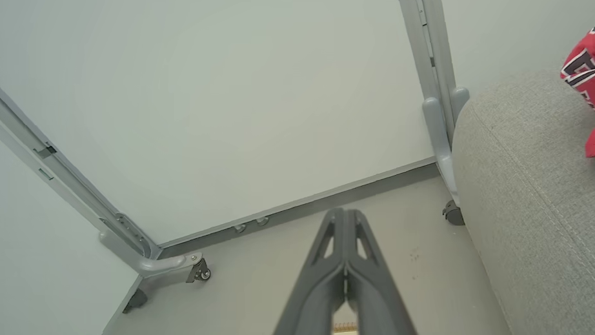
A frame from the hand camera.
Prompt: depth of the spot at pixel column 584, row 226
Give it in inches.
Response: 8.5 in

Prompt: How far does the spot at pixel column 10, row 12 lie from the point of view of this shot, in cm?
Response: 74.7 cm

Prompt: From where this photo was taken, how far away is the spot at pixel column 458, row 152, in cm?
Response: 46.2 cm

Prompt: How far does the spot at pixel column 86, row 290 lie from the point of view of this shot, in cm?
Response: 83.0 cm

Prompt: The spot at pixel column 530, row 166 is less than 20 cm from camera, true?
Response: no

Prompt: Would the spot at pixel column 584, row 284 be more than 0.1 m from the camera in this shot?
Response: yes

